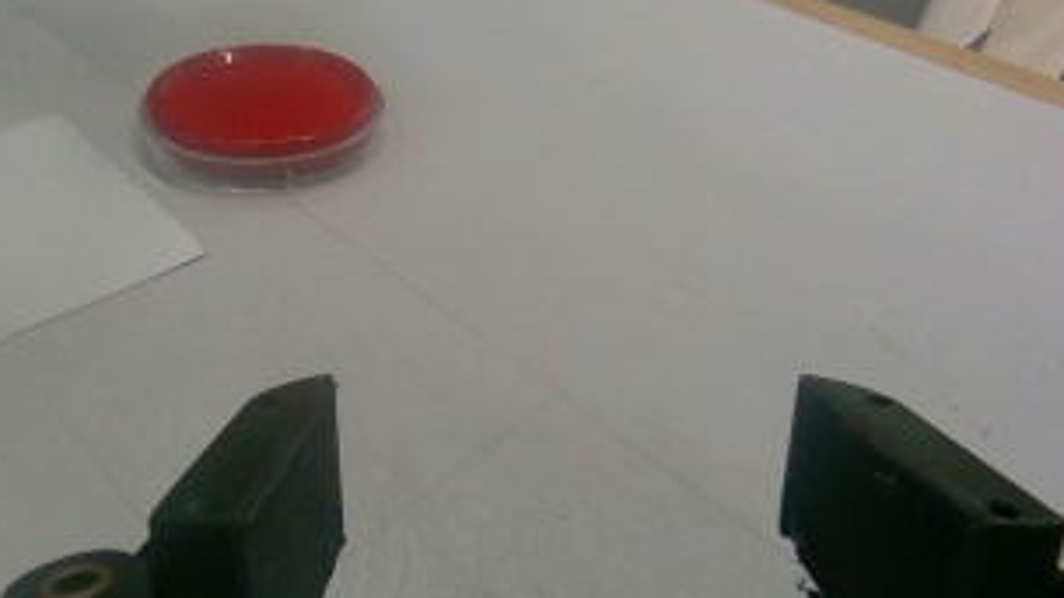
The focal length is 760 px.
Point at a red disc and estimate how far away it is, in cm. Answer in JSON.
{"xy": [257, 99], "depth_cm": 25.7}
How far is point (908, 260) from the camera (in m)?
0.240
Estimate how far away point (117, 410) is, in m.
0.174
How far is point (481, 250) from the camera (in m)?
0.228
